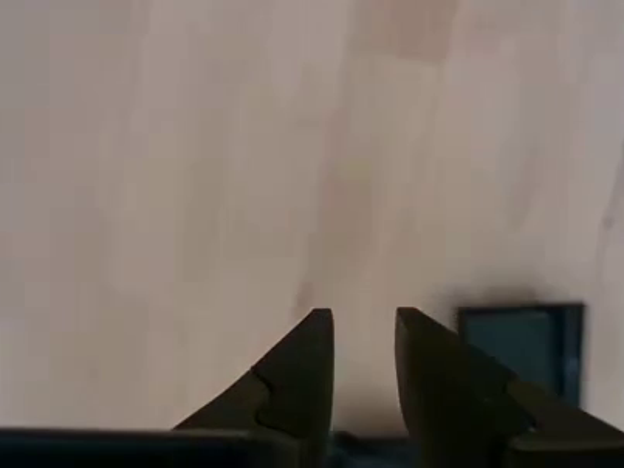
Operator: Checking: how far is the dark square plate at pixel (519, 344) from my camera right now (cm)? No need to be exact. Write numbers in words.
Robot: Twenty-six centimetres.
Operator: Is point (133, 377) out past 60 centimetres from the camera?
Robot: No.
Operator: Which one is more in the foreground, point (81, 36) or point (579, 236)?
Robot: Point (81, 36).
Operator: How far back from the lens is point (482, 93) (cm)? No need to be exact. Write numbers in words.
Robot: Twenty-six centimetres.
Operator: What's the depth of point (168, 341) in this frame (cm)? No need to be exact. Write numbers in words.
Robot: Twenty-six centimetres.
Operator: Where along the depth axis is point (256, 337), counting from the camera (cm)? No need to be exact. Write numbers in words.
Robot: Twenty-seven centimetres.
